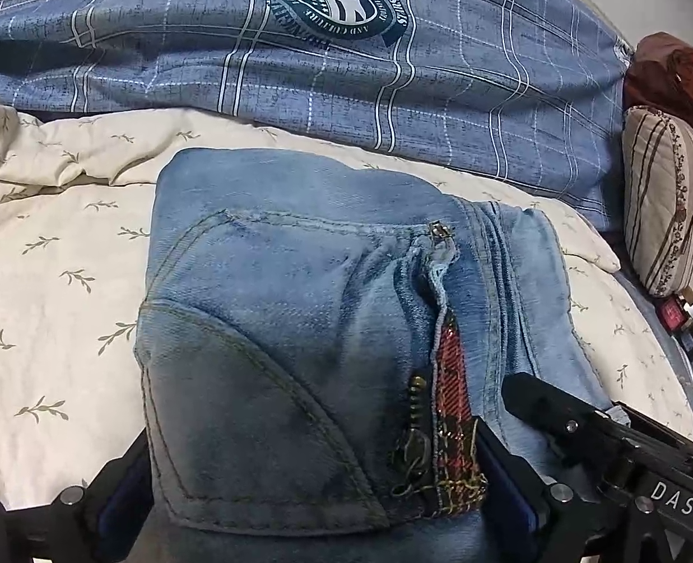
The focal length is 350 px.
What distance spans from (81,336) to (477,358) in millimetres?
167

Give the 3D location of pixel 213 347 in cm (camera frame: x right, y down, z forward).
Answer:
(-3.5, 1.7, 8.5)

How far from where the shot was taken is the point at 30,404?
87 millimetres

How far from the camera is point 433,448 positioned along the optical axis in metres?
0.084

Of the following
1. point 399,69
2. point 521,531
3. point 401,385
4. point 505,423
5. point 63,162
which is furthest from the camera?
point 399,69

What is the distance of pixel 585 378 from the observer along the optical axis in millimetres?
139

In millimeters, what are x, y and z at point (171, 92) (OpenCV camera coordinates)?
(-151, -179, 249)

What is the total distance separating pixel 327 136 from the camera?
31.2 centimetres

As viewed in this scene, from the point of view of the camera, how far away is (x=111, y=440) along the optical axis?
0.309 feet

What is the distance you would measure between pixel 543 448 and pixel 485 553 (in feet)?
0.207

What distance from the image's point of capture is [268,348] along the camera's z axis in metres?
0.088

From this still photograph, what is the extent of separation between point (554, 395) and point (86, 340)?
20.4cm

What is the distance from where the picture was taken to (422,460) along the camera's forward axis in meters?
0.082

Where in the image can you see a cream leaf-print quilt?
(5, 332)

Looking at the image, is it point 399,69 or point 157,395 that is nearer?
point 157,395

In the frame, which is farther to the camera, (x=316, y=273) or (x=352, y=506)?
(x=316, y=273)

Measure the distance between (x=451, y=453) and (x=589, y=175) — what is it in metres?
0.553

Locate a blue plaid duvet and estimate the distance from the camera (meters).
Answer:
(426,97), 0.332 meters

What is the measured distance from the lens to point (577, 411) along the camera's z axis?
0.108 meters
